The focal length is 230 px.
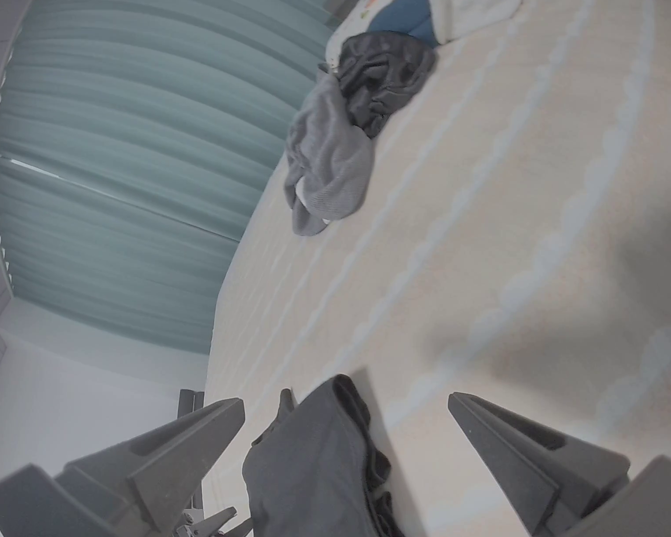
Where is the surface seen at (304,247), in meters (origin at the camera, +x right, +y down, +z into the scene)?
(-0.051, -0.035, 0.378)

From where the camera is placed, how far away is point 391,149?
257mm

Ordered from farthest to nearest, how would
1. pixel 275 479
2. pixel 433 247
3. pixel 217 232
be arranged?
pixel 217 232 > pixel 275 479 > pixel 433 247

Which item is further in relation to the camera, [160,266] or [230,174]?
[160,266]

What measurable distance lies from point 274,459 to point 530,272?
12.42 inches

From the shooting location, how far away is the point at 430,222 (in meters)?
0.174

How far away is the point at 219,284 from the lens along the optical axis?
1.858 meters

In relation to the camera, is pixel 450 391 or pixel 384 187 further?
pixel 384 187

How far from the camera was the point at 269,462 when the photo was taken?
223 millimetres

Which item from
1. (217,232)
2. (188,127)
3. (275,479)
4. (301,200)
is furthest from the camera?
(217,232)

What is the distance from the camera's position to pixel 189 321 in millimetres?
2018

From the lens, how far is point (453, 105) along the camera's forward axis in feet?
0.619

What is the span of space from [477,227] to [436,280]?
1.83 inches

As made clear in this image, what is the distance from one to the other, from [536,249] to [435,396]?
10.6 centimetres

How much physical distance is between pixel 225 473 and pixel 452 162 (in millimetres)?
754

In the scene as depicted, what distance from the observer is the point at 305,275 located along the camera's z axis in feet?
1.111

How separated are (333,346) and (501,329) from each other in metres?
0.161

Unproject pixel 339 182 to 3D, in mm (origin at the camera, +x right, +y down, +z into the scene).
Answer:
(5, -101, 261)

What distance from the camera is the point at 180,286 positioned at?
176.8 cm

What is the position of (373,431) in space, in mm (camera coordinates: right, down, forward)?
(29, 126, 149)

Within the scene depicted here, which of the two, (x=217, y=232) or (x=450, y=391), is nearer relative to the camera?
(x=450, y=391)

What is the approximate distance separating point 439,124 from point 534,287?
18.5 cm

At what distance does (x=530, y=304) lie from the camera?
0.096 m
